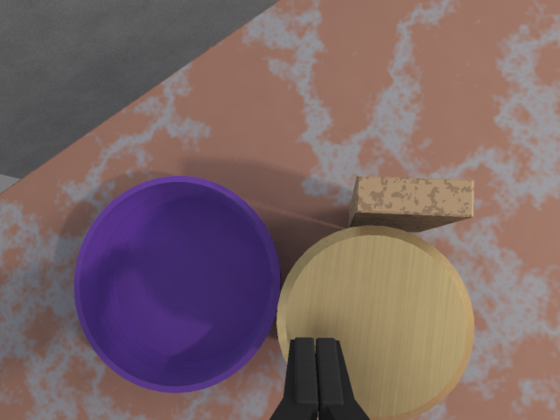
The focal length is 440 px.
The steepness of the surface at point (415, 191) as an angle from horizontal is 0°.
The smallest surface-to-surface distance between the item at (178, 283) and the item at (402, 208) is 4cm.
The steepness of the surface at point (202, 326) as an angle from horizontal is 0°.
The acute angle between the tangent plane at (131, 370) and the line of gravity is 6°.
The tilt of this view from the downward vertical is 9°.
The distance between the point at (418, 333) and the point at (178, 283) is 17cm.
